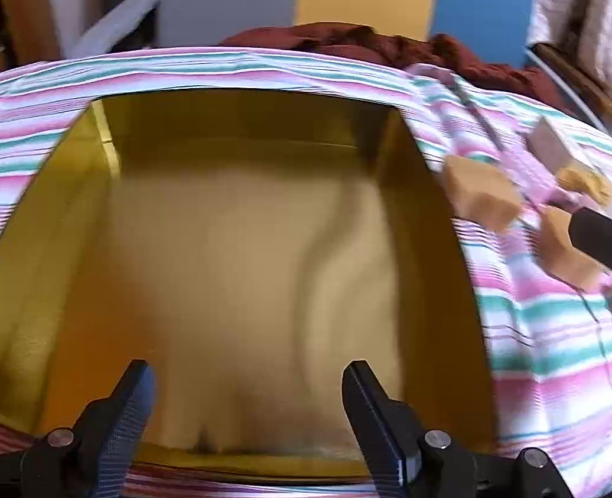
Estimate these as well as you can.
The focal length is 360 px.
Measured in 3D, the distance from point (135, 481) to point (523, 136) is 55.8 cm.
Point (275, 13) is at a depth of 81.2 cm.
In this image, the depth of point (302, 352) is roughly 20.0 cm.
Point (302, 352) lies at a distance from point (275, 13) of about 91.5 cm.
